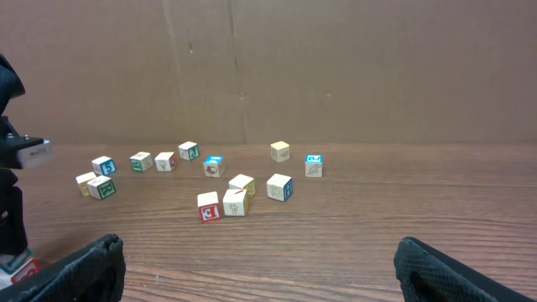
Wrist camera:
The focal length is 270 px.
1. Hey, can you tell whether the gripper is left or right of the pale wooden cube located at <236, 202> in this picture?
right
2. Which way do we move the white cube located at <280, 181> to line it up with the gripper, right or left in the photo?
left
